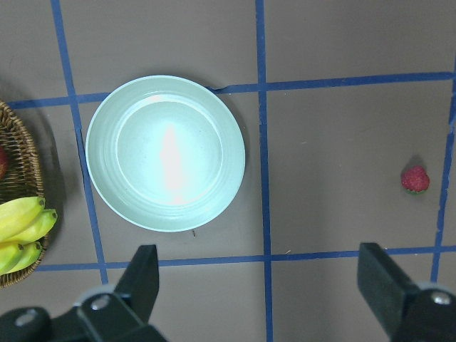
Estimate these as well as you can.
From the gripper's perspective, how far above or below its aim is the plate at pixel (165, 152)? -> up: 0.5cm
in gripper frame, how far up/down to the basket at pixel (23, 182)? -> down: 3.4cm
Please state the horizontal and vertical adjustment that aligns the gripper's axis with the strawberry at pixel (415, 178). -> right: 20.9cm, down: 2.4cm
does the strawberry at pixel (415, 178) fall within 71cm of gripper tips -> yes
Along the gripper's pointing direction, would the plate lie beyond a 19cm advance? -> yes
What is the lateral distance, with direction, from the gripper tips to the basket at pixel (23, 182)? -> left: 29.4cm
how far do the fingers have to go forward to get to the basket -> 26.8cm
